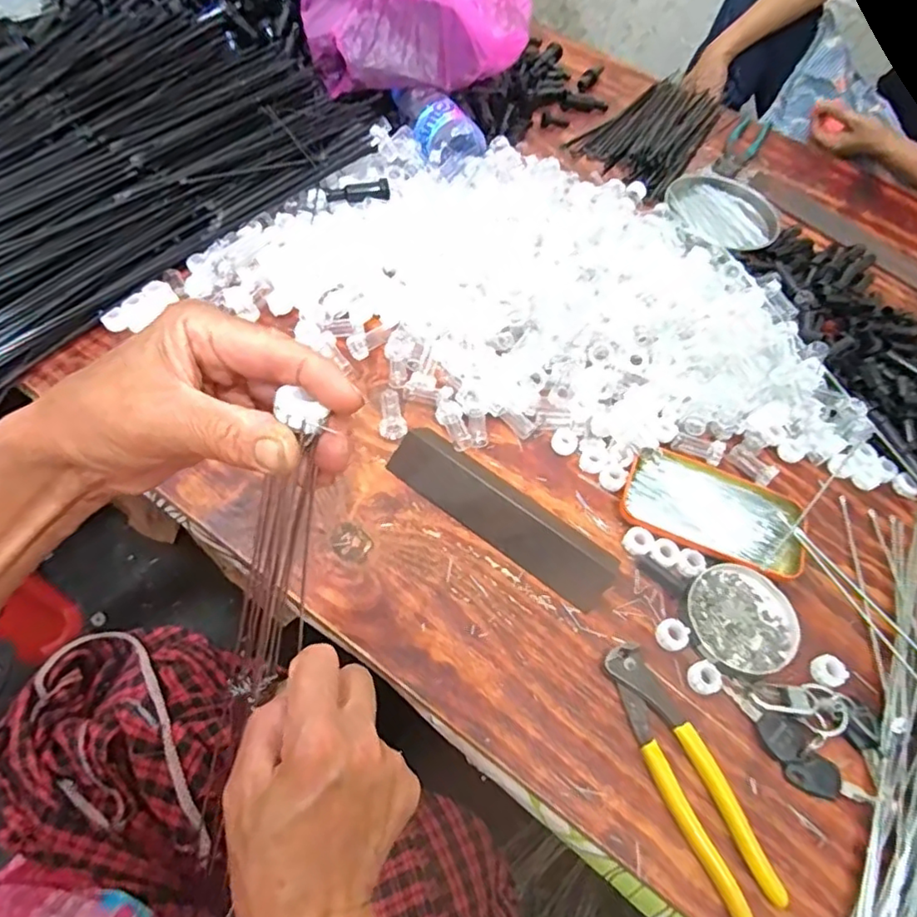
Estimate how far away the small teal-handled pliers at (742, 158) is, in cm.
81.8
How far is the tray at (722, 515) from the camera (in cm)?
49.7
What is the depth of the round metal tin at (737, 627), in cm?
45.2
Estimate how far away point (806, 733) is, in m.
0.406
